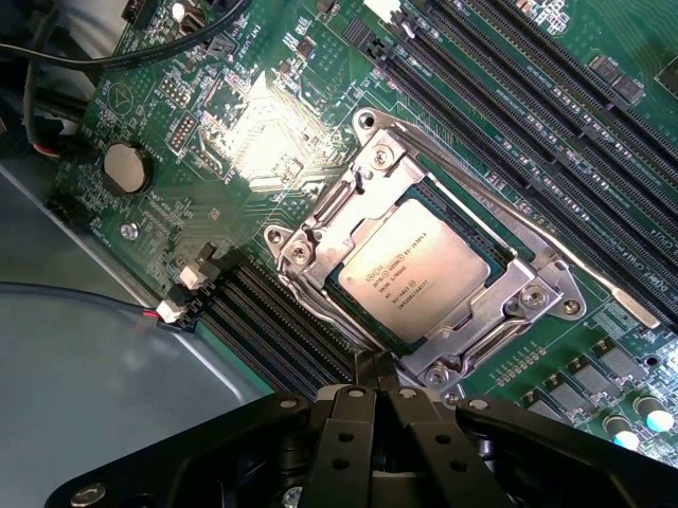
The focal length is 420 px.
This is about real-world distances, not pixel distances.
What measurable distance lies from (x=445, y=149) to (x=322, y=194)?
46mm

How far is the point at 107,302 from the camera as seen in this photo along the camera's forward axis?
0.556 feet

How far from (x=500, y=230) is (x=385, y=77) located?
0.208ft

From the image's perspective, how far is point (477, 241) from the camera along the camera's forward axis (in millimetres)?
139

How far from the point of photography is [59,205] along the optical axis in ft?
0.599

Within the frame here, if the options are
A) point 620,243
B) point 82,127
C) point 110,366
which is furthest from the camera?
point 82,127

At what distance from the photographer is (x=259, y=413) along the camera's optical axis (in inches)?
3.93

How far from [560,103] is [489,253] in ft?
0.164

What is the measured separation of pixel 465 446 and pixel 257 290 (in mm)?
108

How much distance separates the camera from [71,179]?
7.29 inches

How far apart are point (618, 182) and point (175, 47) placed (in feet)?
0.473

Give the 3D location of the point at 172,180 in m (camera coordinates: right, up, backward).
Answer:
(-0.069, 0.032, -0.171)

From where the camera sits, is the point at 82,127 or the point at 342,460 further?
the point at 82,127

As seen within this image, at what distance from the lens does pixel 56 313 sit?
0.154m

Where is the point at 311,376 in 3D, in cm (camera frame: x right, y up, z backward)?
(-1.1, -5.0, -17.6)

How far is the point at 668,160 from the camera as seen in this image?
0.121 m

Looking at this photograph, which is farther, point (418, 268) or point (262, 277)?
point (262, 277)

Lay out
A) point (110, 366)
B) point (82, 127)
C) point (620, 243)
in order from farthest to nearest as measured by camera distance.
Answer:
point (82, 127) → point (110, 366) → point (620, 243)

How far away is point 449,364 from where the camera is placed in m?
0.154

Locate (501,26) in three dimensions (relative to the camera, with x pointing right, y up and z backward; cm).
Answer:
(4.9, 6.9, -12.3)

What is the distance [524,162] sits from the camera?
13.1 centimetres

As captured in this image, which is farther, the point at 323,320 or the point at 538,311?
the point at 323,320
